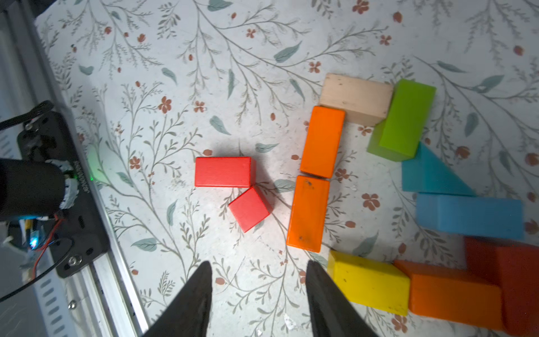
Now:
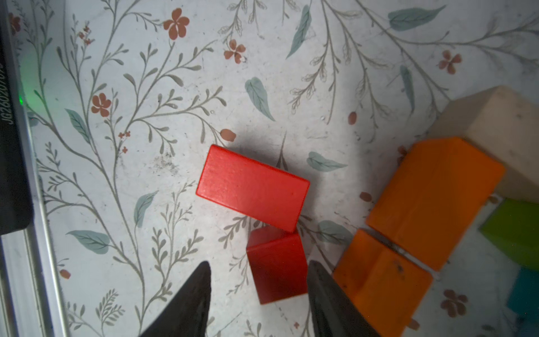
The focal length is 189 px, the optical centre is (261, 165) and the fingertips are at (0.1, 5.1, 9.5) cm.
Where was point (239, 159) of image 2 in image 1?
[212, 159]
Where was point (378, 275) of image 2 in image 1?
[299, 192]
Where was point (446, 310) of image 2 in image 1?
[367, 207]
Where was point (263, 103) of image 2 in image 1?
[222, 128]
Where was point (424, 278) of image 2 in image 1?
[325, 183]
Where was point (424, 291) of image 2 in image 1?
[327, 191]
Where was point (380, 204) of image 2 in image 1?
[301, 157]
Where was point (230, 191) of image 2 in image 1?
[211, 177]
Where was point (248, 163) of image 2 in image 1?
[217, 159]
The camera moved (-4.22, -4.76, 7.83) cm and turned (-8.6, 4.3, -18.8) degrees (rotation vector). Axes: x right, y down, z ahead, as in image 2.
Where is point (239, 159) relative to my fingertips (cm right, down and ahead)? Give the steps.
In image 1: (212, 159)
Lens distortion: small
With the camera's turn undone = (212, 159) rotated by (8.6, -4.3, 18.8) degrees = (205, 112)
Shift in y = 112 - 159 = -47 px
Pixels from centre = 112 - 165 = -53 px
Depth = (focal length × move down - pixels from centre × move ahead) / shift = (189 × (-4.76) - (-53) × 7.83) / (-47) = (-899.64 - (-414.99)) / (-47) = -484.65 / (-47) = 10.3 cm
Right of the camera = (x - centre x) × depth / focal length = (239 - 261) × 10.3 / 189 = -1.2 cm
Down from the camera = (y - centre y) × depth / focal length = (159 - 165) × 10.3 / 189 = -0.3 cm
Offset = (right, down, depth) - fingertips = (-1.2, -0.3, 10.3) - (0.1, 5.1, 9.5) = (-1.3, -5.4, 0.8) cm
Between the fingers? no
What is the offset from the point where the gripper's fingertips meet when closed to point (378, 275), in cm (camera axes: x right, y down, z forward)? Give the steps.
In image 1: (299, 192)
Lens distortion: small
With the camera's turn undone = (299, 192) rotated by (8.6, -4.3, 18.8) degrees = (278, 172)
Shift in y = 172 - 275 = -103 px
Pixels from centre = 172 - 165 = 7 px
Depth = (focal length × move down - pixels from centre × move ahead) / shift = (189 × (-4.76) - 7 × 7.83) / (-103) = (-899.64 - 54.81) / (-103) = -954.45 / (-103) = 9.3 cm
Right of the camera ≈ 5.8 cm
Down from the camera ≈ 5.0 cm
Offset = (right, down, depth) - fingertips = (5.8, 5.0, 9.3) - (0.1, 5.1, 9.5) = (5.7, -0.1, -0.2) cm
Between the fingers? no
